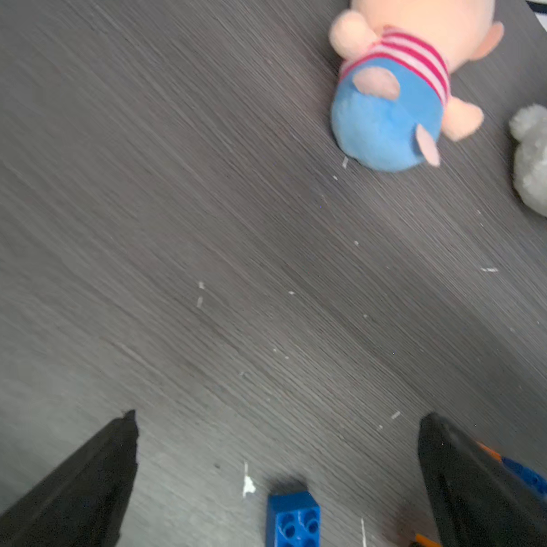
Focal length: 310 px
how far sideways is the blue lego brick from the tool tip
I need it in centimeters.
right: 1.5 cm
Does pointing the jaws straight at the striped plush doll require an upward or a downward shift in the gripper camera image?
up
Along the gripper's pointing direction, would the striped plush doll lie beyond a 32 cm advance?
no
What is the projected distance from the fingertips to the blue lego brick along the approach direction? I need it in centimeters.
4.3 cm
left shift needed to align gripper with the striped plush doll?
no
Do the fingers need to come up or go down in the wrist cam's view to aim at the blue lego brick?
down
